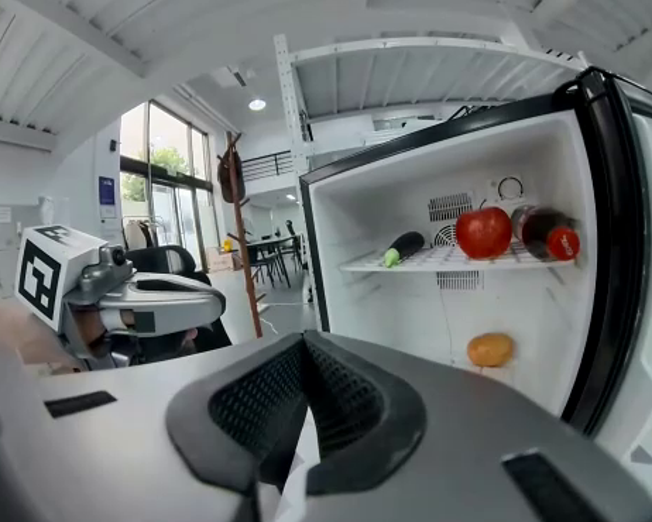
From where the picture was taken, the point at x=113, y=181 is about 2261 mm away.
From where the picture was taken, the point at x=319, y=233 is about 366 mm away.
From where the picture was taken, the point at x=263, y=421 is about 82 mm away.
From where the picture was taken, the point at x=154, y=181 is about 3397 mm away.
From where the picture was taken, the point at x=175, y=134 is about 3867 mm away.
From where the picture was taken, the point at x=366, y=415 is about 72 mm away.
